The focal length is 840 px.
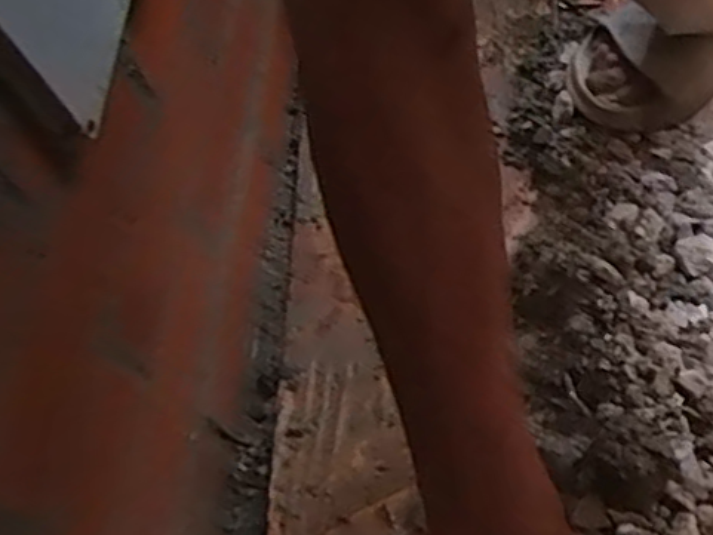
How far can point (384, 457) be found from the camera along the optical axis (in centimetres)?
61.9

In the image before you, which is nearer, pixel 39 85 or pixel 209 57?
pixel 39 85

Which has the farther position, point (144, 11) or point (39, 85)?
point (144, 11)

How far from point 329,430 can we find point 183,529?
0.389 feet

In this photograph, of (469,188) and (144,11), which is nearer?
(469,188)

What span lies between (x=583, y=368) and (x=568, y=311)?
4.3 centimetres

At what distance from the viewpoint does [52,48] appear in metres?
0.40

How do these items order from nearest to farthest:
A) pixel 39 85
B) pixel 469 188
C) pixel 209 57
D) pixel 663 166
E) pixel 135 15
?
pixel 469 188 → pixel 39 85 → pixel 135 15 → pixel 209 57 → pixel 663 166

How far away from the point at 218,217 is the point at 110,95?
0.20 m

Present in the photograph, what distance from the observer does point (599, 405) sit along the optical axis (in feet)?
1.90

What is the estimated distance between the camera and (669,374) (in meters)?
0.57

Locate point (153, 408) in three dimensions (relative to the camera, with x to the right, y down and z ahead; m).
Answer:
(-0.116, 0.081, 0.542)

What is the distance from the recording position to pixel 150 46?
500mm

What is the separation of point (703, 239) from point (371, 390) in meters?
0.28

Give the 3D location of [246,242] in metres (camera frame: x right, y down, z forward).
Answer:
(-0.084, -0.022, 0.701)

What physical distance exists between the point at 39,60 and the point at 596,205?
16.64 inches

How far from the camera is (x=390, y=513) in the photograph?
1.966 feet

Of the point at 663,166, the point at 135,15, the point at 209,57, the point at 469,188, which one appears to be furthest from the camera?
the point at 663,166

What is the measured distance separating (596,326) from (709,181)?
0.17 meters

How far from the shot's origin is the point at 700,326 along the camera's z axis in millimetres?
587

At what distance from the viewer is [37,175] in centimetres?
39.5

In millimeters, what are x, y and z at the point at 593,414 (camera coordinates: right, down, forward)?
(164, 102, 579)

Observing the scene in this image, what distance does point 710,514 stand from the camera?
546 mm
